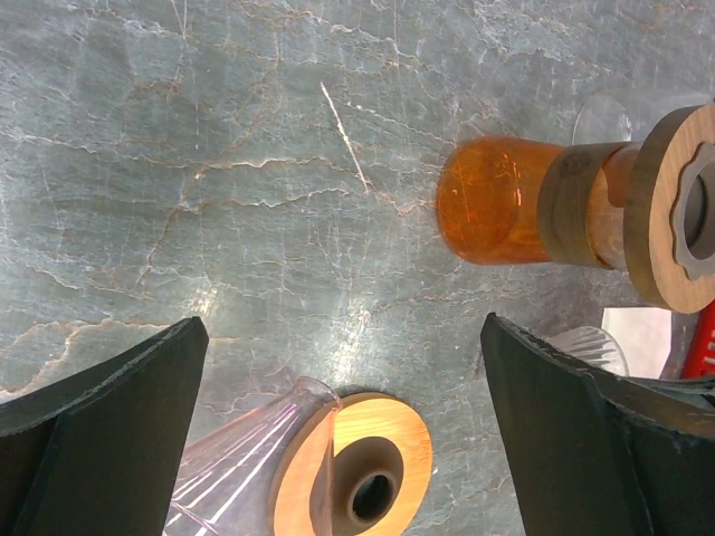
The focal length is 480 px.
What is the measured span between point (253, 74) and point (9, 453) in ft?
0.734

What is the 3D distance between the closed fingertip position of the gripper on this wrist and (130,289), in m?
0.133

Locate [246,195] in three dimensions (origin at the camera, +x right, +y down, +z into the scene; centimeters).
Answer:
(-5.9, -3.8, 25.5)

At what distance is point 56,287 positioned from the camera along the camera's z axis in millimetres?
213

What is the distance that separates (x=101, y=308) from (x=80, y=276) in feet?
0.058

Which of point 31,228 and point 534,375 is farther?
point 31,228

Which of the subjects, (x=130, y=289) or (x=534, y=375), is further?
(x=130, y=289)

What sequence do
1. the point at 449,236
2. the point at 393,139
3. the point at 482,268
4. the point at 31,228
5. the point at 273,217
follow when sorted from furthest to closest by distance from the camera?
the point at 482,268 → the point at 449,236 → the point at 393,139 → the point at 273,217 → the point at 31,228

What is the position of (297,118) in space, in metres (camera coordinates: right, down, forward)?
(-0.033, -0.082, 0.264)

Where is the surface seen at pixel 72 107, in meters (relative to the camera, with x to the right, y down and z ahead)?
(-0.124, -0.070, 0.207)

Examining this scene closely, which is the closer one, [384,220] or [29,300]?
[29,300]

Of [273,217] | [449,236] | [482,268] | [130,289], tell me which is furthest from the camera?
[482,268]

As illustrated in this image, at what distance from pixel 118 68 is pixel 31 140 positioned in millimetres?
49

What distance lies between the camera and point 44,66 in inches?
7.83

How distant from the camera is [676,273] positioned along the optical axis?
22.8 centimetres

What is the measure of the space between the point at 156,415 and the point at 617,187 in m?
0.224

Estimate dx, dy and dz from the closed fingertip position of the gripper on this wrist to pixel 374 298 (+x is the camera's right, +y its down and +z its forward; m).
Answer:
(0.015, 0.001, 0.161)

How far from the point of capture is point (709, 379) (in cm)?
31.5

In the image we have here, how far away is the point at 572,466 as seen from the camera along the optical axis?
0.300 ft

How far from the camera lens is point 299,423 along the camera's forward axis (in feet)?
0.954

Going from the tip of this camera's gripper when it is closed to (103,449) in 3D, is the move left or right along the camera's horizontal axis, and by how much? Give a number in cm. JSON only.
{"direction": "left", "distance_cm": 4.1}

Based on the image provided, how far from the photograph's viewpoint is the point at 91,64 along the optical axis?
0.682 feet

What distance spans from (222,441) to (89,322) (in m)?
0.098

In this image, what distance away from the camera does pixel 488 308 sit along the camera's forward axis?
371 millimetres

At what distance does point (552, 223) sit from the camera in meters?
0.264

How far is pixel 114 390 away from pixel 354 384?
23.3 centimetres

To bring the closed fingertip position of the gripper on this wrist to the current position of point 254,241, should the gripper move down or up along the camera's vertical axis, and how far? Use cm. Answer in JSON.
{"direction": "up", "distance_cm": 3.3}
